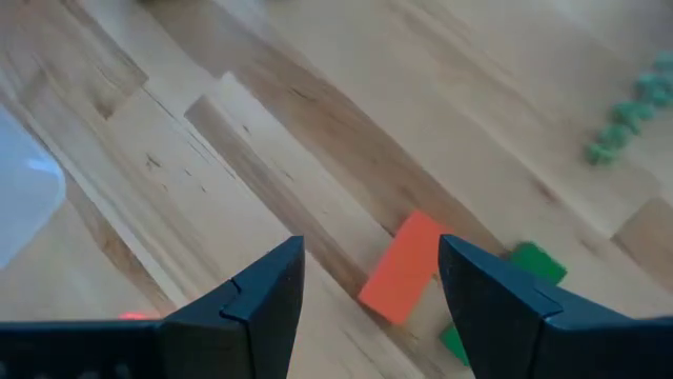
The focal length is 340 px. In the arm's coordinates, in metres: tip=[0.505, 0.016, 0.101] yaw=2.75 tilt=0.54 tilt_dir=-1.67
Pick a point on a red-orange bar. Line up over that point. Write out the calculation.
Red-orange bar: pixel (402, 266)
Going straight down, the gripper lands at: (388, 244)
Error right in the image ~ 0.008 m
Error up in the image ~ -0.013 m
Image right, in the arm's axes = (cos(yaw), sin(yaw)) = (cos(2.75), sin(2.75)) = (-0.924, 0.382)
Image up, in the arm's axes = (-sin(yaw), cos(yaw)) = (-0.382, -0.924)
Move = error right * image right + error up * image up = 0.008 * (-0.924, 0.382) + (-0.013) * (-0.382, -0.924) = (-0.002, 0.015) m
Target = tip + move = (0.505, 0.016) + (-0.002, 0.015) = (0.503, 0.031) m
Length of the move = sqrt((-0.002)**2 + 0.015**2) = 0.015 m
Lined up before the move (within 0.02 m)? 0.015 < 0.02, so yes
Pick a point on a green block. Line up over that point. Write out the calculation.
Green block: pixel (536, 264)
Going straight down, the gripper lands at: (388, 244)
Error right in the image ~ 0.082 m
Error up in the image ~ -0.012 m
Image right, in the arm's axes = (cos(yaw), sin(yaw)) = (cos(2.75), sin(2.75)) = (-0.924, 0.382)
Image up, in the arm's axes = (-sin(yaw), cos(yaw)) = (-0.382, -0.924)
Move = error right * image right + error up * image up = 0.082 * (-0.924, 0.382) + (-0.012) * (-0.382, -0.924) = (-0.071, 0.042) m
Target = tip + move = (0.505, 0.016) + (-0.071, 0.042) = (0.434, 0.058) m
Length of the move = sqrt((-0.071)**2 + 0.042**2) = 0.082 m
Lined up before the move (within 0.02 m)? 0.082 >= 0.02, so no
